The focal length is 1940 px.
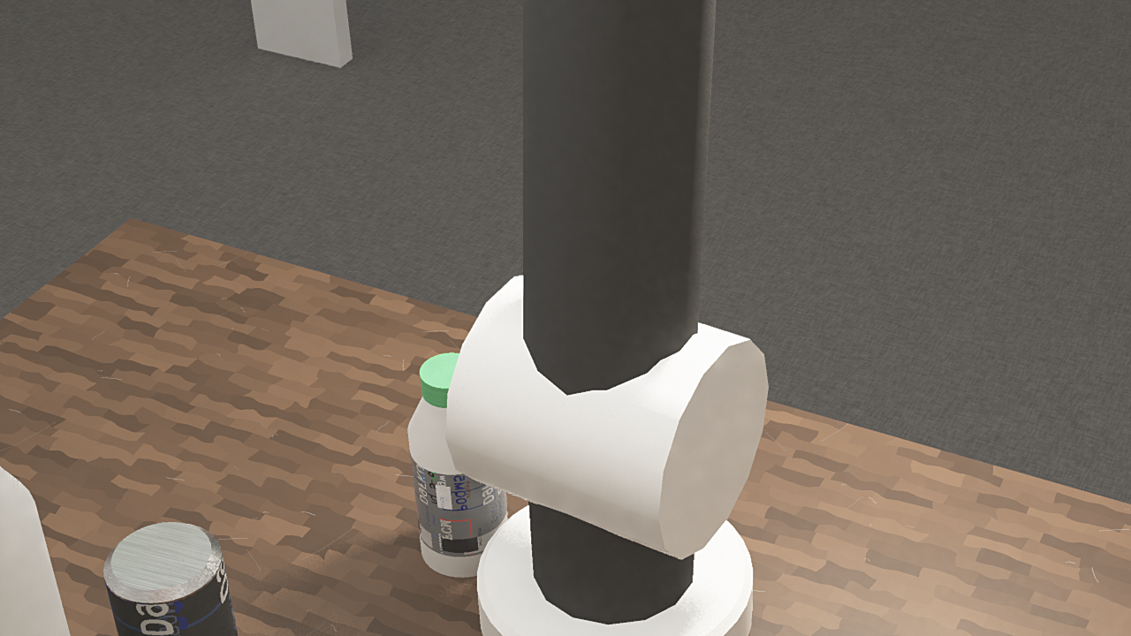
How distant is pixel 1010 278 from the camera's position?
8.766 ft

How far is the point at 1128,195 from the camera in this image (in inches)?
111.45

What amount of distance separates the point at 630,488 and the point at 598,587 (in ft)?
0.30

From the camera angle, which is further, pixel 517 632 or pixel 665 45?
pixel 517 632

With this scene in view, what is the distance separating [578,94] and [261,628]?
0.37 meters

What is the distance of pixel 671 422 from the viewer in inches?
34.12

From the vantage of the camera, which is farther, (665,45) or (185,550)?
(185,550)

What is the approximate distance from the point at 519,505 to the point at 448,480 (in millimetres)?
95

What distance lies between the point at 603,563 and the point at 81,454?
0.37m

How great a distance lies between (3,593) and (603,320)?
11.25 inches

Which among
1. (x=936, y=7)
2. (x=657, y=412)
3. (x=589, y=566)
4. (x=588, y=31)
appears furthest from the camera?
(x=936, y=7)

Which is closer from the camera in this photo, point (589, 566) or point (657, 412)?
point (657, 412)

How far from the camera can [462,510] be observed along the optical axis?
1020 mm

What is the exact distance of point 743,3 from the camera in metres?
3.38

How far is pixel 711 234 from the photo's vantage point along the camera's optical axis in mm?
2793

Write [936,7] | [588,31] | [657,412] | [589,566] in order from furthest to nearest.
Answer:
[936,7], [589,566], [657,412], [588,31]

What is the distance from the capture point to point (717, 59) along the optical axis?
3.22 m

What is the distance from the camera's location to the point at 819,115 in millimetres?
3058

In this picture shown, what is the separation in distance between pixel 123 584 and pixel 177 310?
42.7cm

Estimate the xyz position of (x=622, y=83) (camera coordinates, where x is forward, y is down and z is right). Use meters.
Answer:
(0.806, -0.098, 0.024)

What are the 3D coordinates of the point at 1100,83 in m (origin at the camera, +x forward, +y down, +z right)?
(3.103, -0.376, 0.856)

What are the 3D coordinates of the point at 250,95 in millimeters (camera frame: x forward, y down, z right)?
(3186, -365, -518)

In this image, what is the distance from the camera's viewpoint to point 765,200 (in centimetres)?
286.2
